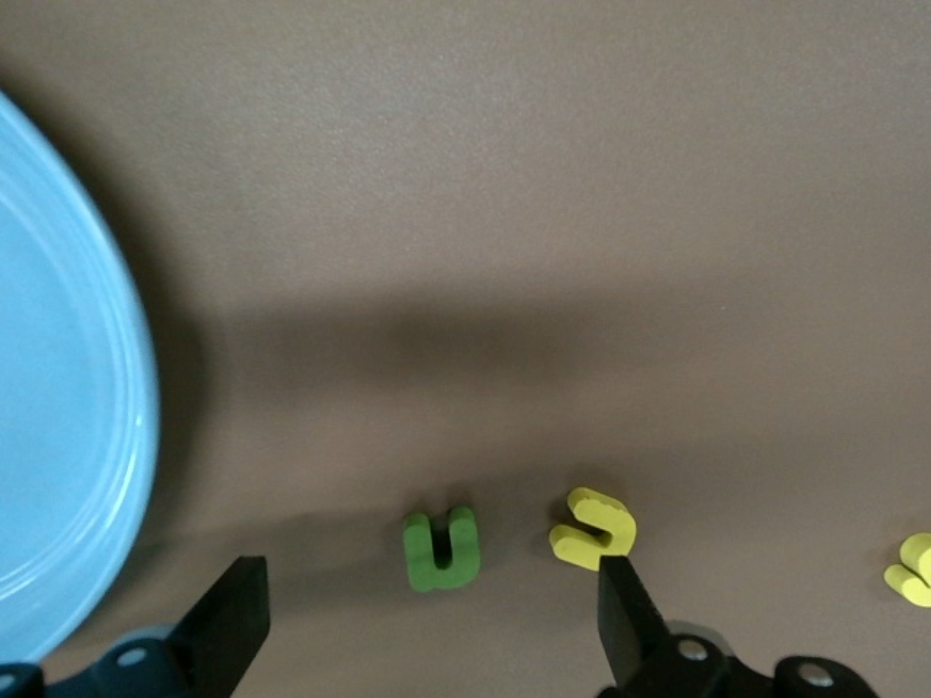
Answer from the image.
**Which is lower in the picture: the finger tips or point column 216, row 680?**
point column 216, row 680

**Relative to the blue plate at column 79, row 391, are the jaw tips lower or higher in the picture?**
lower

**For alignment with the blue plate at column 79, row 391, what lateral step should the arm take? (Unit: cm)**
left: 9.9 cm

